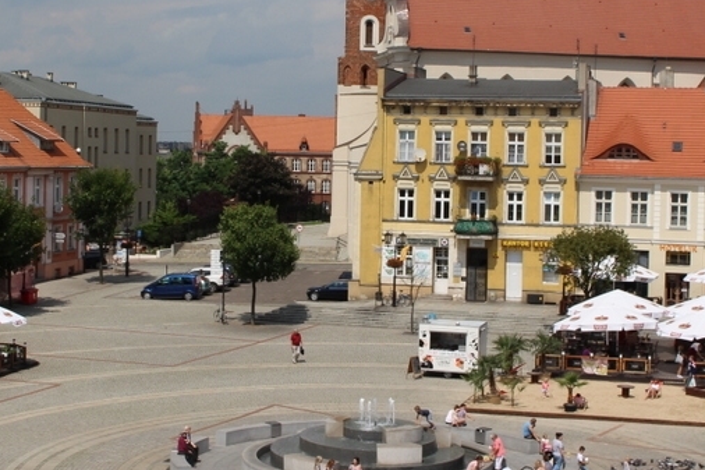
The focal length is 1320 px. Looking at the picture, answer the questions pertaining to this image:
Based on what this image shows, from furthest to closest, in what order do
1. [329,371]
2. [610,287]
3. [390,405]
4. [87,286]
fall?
[87,286] → [610,287] → [329,371] → [390,405]

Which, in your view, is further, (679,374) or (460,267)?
(460,267)

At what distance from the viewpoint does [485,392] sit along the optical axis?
40.6m

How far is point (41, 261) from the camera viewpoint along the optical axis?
226 ft

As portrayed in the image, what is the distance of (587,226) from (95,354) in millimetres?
23615

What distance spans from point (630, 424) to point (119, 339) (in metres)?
21.1

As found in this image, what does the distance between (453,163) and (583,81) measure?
737 centimetres

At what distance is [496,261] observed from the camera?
5952cm

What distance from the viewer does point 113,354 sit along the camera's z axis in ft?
151

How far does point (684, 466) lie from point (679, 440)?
3606 millimetres

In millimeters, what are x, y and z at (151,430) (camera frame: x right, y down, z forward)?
(-5163, 4992, 34147)

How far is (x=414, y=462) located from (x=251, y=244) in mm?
25975

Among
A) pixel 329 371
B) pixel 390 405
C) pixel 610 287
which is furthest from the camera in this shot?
pixel 610 287

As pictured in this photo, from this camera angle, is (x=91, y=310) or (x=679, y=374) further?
(x=91, y=310)

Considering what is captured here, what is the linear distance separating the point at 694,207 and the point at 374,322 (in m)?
15.3

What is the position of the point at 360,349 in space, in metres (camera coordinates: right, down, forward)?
(0.29, 4.22, 49.06)

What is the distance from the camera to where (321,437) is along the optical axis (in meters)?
30.6

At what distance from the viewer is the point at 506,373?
3994 cm

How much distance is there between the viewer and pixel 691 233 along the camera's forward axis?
58.3 m

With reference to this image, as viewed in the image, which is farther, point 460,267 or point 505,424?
point 460,267

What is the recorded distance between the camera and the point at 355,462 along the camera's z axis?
2765 centimetres

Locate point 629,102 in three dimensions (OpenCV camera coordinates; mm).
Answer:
(13156, -6291, 62277)

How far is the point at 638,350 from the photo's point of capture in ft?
152
